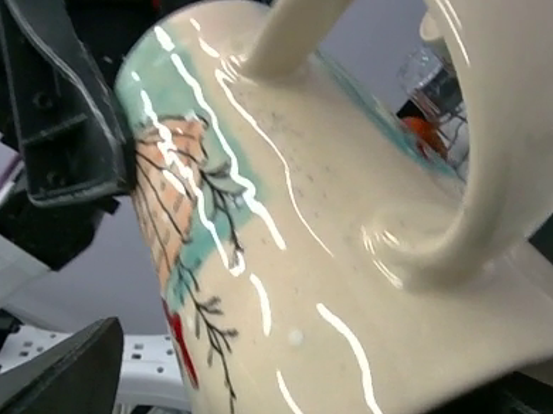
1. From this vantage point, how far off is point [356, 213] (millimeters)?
Estimated at 110 millimeters.
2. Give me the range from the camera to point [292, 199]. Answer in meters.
Close to 0.115 meters.
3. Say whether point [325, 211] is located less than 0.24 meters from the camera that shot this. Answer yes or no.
Yes
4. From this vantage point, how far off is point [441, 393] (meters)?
0.085 meters.
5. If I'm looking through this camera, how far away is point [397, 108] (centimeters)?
About 72.2 centimeters from the camera.
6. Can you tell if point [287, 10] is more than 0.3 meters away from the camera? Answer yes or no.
No
